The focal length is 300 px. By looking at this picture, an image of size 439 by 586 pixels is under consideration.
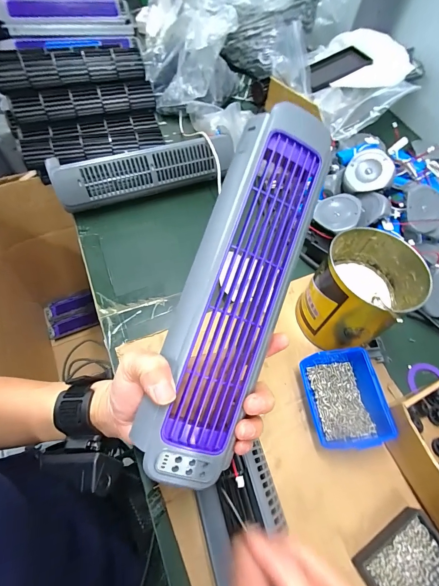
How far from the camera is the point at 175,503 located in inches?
12.09

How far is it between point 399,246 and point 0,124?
890 millimetres

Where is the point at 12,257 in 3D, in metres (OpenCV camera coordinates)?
(-0.603, -0.099, 0.894)

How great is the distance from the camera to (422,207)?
48.0 cm

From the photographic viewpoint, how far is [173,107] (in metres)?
0.640

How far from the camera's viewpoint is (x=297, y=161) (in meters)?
0.244

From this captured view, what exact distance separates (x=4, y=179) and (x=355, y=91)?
2.785 feet

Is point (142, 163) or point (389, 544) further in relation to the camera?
point (142, 163)

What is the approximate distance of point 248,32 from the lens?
0.722m

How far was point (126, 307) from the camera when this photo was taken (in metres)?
0.426

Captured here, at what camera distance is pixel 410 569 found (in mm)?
276

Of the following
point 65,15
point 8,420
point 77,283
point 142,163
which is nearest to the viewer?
point 8,420

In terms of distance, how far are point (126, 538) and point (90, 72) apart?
655mm

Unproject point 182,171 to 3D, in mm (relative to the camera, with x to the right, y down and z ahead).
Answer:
(-63, -208, 533)

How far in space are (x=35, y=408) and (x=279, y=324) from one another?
31.1 cm

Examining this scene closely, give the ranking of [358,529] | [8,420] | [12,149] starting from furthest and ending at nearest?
[12,149]
[358,529]
[8,420]

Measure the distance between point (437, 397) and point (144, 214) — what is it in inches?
20.52

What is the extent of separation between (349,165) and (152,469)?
524 millimetres

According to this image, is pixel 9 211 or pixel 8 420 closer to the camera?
pixel 8 420

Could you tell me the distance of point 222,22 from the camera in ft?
1.870

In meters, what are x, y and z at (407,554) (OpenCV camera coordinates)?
(0.192, 0.266, 0.282)

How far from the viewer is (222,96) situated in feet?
2.158

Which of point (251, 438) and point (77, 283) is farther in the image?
point (77, 283)
